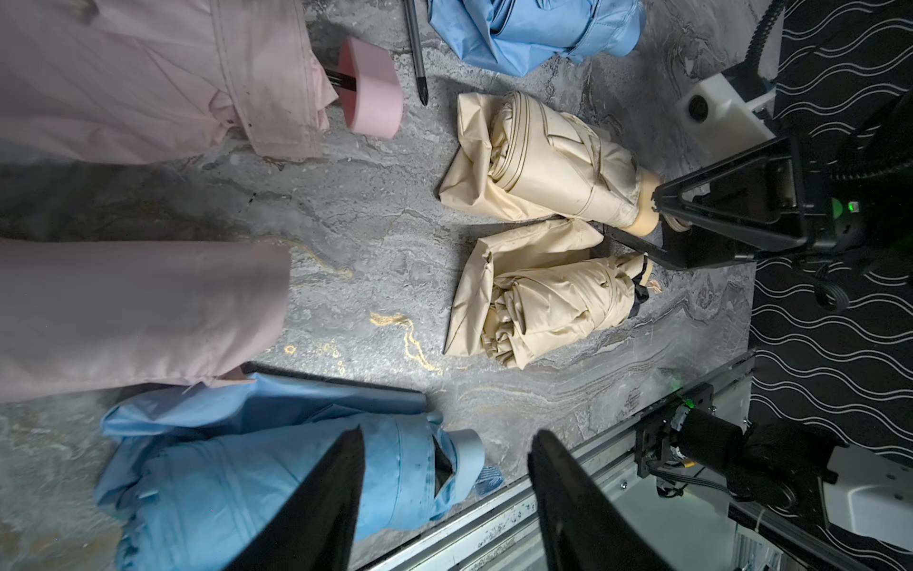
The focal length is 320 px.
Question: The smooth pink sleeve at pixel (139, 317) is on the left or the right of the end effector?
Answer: Left

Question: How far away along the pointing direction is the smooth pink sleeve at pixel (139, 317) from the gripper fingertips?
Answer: 3.3 cm

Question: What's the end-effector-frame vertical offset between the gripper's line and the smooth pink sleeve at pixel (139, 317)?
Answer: 2.2 cm up

